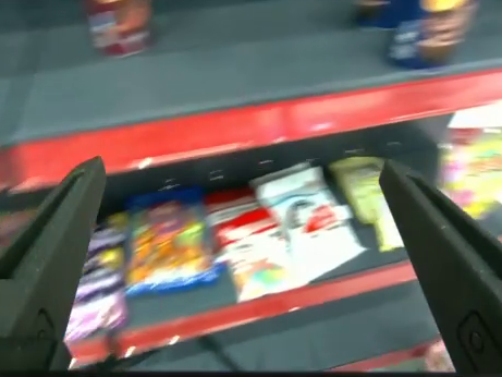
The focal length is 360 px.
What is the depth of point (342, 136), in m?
0.847
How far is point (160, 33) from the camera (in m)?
0.509
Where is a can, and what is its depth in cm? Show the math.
Position in the image: (428, 35)
Opposite edges: (412, 8), (462, 40)
Size in the image = √((462 - 412)² + (40 - 8)²) = 59 px
Physical size ≈ 6.0 cm
Depth = focal length · physical size / size in the image = 360 · 6.0 / 59 = 36.6 cm
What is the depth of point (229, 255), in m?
0.686
